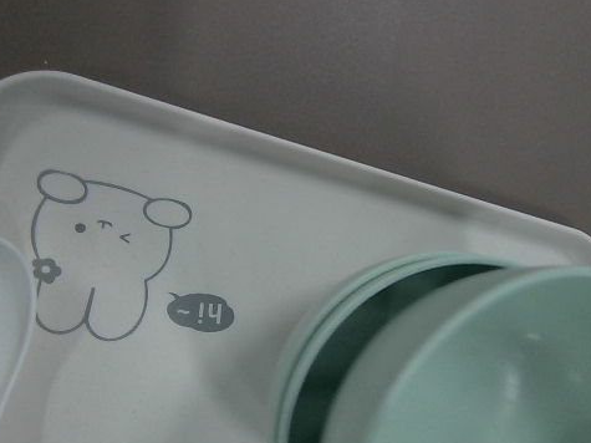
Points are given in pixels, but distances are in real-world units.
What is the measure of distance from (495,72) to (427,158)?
0.056m

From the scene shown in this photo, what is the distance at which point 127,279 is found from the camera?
24.1 centimetres

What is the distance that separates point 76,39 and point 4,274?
9.4cm

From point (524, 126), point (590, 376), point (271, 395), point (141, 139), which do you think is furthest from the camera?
point (524, 126)

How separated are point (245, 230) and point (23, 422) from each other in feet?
0.384

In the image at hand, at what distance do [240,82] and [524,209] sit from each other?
0.513 ft

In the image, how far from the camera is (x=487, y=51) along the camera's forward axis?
0.281 meters

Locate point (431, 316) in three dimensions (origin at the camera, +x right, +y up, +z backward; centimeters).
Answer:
(4.7, -3.3, -19.9)

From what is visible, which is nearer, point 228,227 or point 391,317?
point 391,317

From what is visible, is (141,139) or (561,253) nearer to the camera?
(141,139)

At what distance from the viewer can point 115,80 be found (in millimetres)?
236

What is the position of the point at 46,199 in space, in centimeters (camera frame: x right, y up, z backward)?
(-9.7, 0.8, -23.1)

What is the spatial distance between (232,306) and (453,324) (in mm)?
102

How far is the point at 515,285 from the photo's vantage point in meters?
0.197

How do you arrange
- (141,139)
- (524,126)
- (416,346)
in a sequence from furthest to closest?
(524,126)
(141,139)
(416,346)

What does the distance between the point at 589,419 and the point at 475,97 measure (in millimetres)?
154

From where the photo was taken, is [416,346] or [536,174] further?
[536,174]

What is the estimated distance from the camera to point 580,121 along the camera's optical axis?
0.298m

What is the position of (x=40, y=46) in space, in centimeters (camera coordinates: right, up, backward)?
(-9.8, 6.7, -22.8)

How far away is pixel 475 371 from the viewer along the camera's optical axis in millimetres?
211

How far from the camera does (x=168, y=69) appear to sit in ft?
0.793

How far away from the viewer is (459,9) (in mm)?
275

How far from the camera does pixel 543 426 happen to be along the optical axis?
8.29 inches
